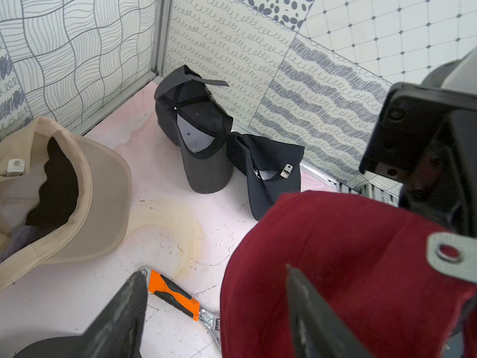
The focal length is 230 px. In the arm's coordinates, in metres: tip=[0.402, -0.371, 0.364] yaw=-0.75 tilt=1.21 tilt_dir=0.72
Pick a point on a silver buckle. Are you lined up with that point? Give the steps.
Silver buckle: pixel (461, 256)
Going straight down, the gripper lands at: (156, 350)
Offset right in the image: about 0.074 m
Offset up in the image: about 0.002 m
Image right, in the arm's axes = (cos(yaw), sin(yaw)) = (cos(-0.75), sin(-0.75)) = (0.732, -0.682)
Image up, in the arm's axes = (-sin(yaw), cos(yaw)) = (0.682, 0.732)
Move = offset right * image right + offset up * image up = 0.074 * (0.732, -0.682) + 0.002 * (0.682, 0.732) = (0.056, -0.049) m
Goal = tip + move = (0.402, -0.371) + (0.056, -0.049) = (0.458, -0.420) m
Length of the move = sqrt(0.056^2 + (-0.049)^2) = 0.074 m
Lined up (within 0.02 m)? 0.074 >= 0.02, so no
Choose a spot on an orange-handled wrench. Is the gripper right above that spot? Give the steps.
Orange-handled wrench: pixel (176, 291)
Going straight down, the gripper lands at: (156, 350)
Offset right in the image: about 0.017 m
Offset up in the image: about 0.069 m
Image right, in the arm's axes = (cos(yaw), sin(yaw)) = (cos(-0.75), sin(-0.75)) = (0.732, -0.682)
Image up, in the arm's axes = (-sin(yaw), cos(yaw)) = (0.682, 0.732)
Move = offset right * image right + offset up * image up = 0.017 * (0.732, -0.682) + 0.069 * (0.682, 0.732) = (0.060, 0.039) m
Goal = tip + move = (0.402, -0.371) + (0.060, 0.039) = (0.462, -0.332) m
Length of the move = sqrt(0.060^2 + 0.039^2) = 0.072 m
Lined up (within 0.02 m)? 0.072 >= 0.02, so no
